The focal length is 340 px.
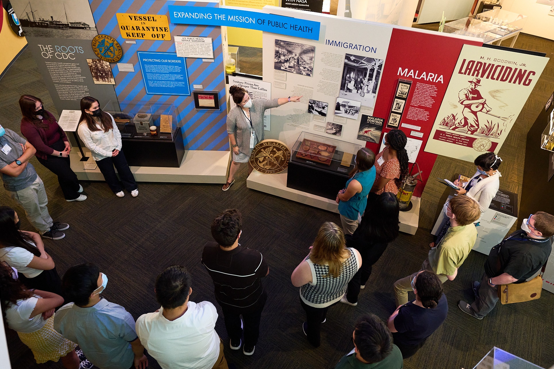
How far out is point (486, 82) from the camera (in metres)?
3.44

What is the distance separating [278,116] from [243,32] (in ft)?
15.7

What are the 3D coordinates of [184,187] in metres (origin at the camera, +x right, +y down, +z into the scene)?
(-1.35, 0.05, 4.89)

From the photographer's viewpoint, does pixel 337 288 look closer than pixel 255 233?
Yes

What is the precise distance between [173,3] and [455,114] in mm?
3453

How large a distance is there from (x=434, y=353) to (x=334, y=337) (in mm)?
923

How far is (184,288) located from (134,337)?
680 mm

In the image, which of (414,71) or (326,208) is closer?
(414,71)

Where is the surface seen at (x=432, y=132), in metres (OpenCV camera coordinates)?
(1.80, -0.60, 3.96)

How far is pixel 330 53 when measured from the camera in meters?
3.90

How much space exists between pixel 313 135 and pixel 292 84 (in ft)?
2.47

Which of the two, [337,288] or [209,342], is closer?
[209,342]

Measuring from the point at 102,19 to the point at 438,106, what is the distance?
13.4 ft

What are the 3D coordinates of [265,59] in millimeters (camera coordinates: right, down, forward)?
(-146, -1573, 4252)

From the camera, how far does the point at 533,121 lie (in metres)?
6.39

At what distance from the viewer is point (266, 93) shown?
177 inches

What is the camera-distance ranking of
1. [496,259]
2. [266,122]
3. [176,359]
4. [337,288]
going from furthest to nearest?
1. [266,122]
2. [496,259]
3. [337,288]
4. [176,359]

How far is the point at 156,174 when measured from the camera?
4.80m

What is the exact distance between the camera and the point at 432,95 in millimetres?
3732

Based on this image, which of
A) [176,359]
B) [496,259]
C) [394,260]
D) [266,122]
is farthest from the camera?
[266,122]

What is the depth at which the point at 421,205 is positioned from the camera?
4.73 m

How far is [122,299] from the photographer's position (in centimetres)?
349

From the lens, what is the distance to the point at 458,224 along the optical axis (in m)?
2.79
